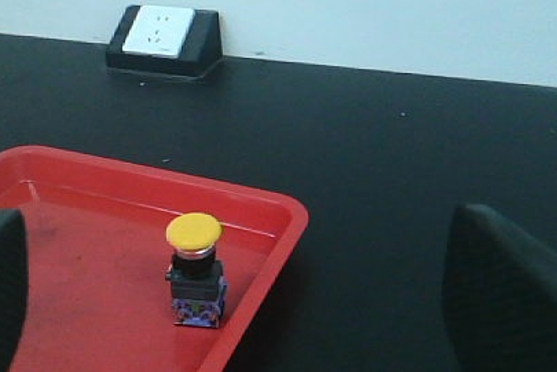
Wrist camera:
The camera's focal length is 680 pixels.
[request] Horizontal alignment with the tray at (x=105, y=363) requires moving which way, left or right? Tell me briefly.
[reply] The tray at (x=105, y=363) lies to the gripper's left.
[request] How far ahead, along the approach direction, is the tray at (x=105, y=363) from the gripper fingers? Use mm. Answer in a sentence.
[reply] Along the gripper's pointing direction, the tray at (x=105, y=363) lies ahead of the fingertips by 267 mm.
